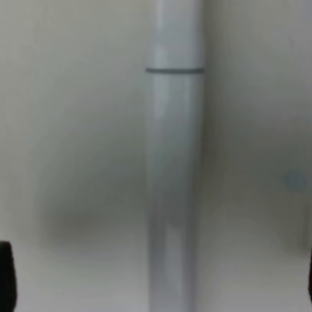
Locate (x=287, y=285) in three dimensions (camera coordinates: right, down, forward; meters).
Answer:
(0.046, 0.045, 0.138)

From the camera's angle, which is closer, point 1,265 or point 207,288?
point 1,265

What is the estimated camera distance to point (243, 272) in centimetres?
13.8

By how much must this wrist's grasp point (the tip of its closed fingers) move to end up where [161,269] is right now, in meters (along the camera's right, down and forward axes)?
(-0.001, 0.005, 0.008)

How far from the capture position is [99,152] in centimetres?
12.6

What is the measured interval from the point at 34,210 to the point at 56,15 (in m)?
0.064

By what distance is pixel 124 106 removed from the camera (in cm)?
12.1

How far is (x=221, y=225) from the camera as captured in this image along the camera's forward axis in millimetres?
132

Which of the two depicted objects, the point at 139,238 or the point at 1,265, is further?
the point at 139,238

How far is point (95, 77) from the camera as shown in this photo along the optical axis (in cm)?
11.8

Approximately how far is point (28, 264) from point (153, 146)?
6.7 cm

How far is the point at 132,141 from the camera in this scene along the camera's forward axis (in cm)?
12.4

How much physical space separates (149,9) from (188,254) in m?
0.075

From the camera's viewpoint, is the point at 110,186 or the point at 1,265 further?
the point at 110,186

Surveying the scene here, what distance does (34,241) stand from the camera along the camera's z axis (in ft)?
0.453

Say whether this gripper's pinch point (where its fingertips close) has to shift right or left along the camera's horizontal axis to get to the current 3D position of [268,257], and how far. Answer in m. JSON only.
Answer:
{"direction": "right", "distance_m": 0.036}

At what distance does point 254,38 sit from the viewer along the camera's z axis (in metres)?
0.113

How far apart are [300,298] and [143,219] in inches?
2.47

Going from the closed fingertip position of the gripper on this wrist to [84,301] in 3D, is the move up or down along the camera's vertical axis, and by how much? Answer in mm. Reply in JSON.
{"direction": "down", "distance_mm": 22}

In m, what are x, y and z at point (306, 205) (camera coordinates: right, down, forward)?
(0.049, 0.016, 0.128)

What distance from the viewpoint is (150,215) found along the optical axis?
0.124m

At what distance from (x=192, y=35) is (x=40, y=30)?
4.6cm

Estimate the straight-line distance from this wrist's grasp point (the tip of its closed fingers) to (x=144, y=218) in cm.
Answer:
1.8

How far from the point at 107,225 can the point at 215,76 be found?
6.1 centimetres

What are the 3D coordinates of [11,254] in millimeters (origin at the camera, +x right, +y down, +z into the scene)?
(-43, 30, 117)
